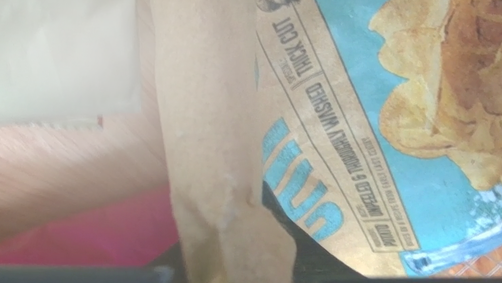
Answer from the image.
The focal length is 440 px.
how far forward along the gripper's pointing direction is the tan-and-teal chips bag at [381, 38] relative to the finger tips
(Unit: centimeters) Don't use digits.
Six centimetres.

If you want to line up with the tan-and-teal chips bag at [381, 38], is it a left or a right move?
Right.

